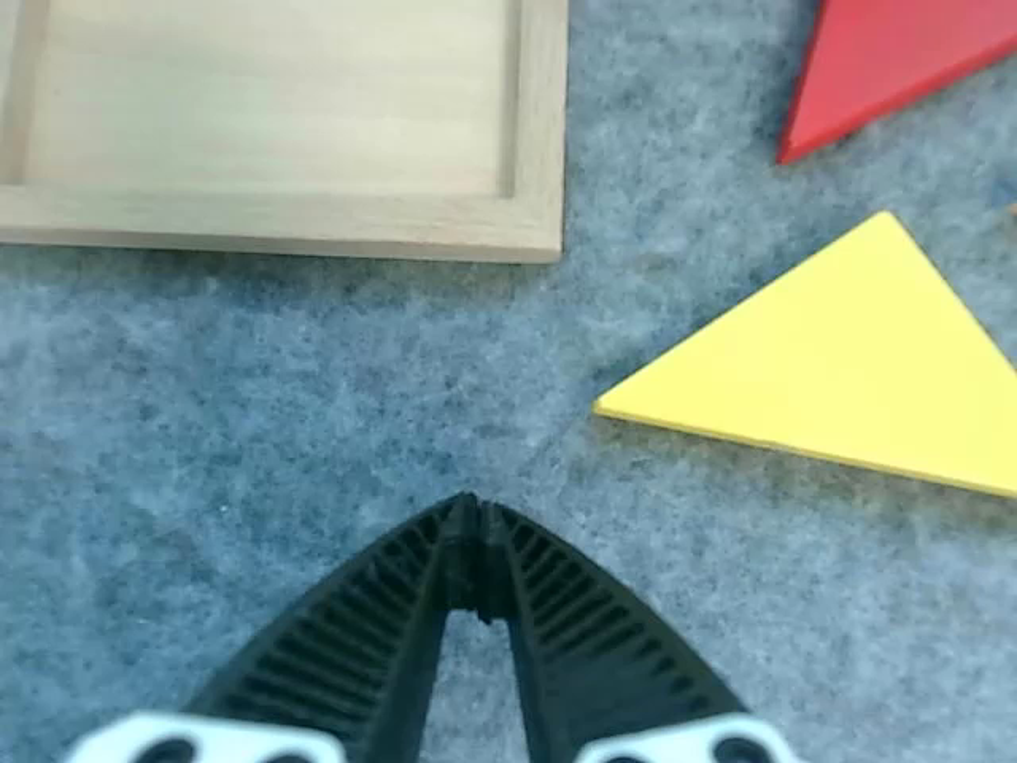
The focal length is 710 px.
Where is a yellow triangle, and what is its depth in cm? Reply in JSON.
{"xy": [833, 371], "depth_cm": 13.7}
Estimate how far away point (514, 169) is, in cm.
14.6
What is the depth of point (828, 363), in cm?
13.7
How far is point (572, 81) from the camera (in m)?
0.155
